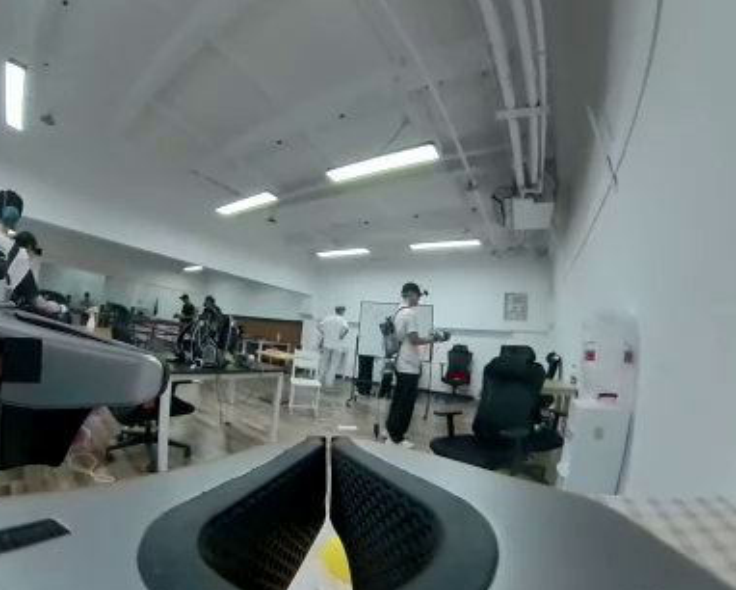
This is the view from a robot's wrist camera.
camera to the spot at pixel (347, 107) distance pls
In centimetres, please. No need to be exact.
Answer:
I'd estimate 287 centimetres.
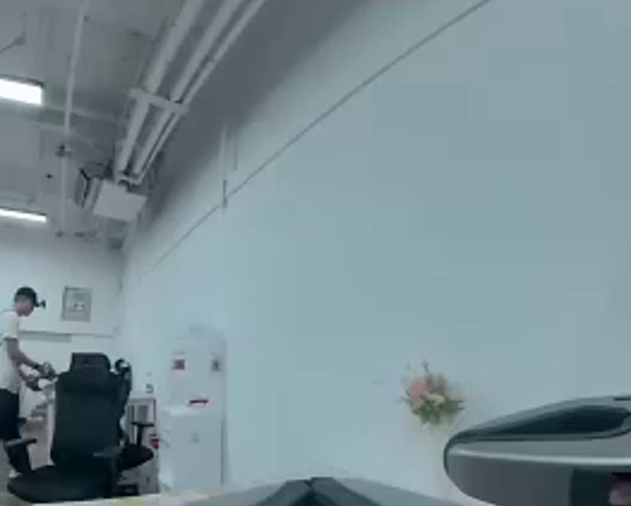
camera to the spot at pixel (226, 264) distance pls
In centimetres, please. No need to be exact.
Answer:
I'd estimate 211 centimetres.
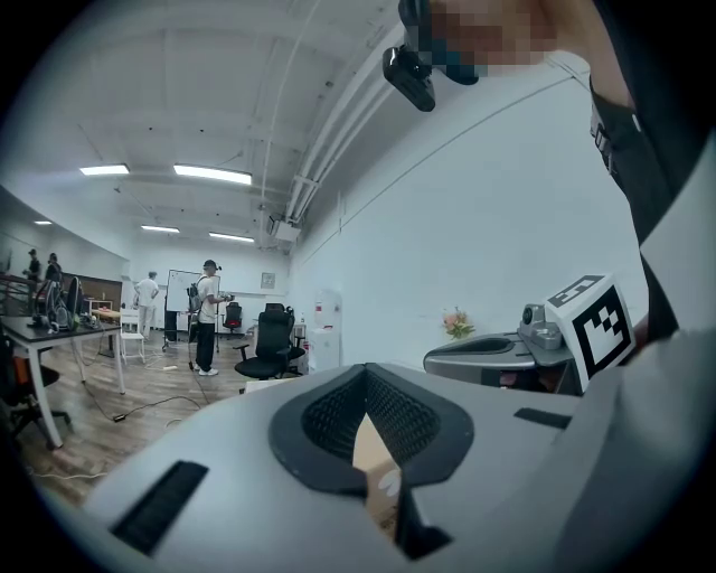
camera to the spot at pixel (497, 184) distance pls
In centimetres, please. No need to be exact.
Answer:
I'd estimate 63 centimetres.
